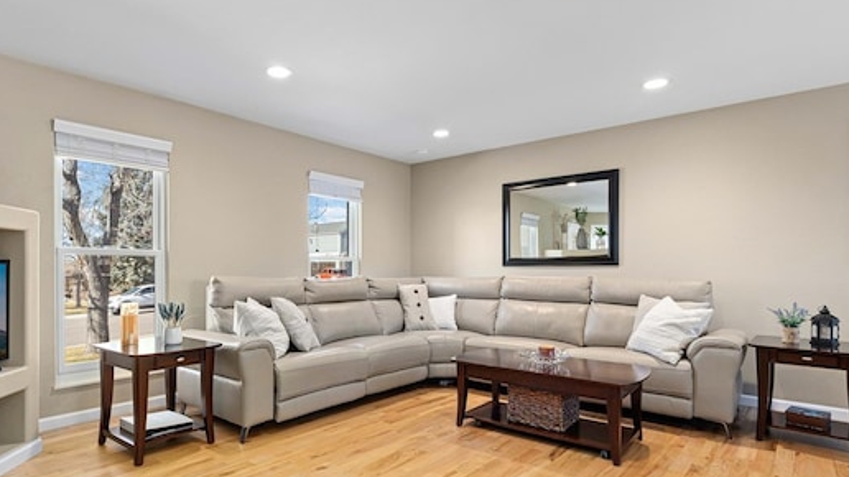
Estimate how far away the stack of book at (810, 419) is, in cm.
305.7
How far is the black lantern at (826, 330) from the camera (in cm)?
308.2
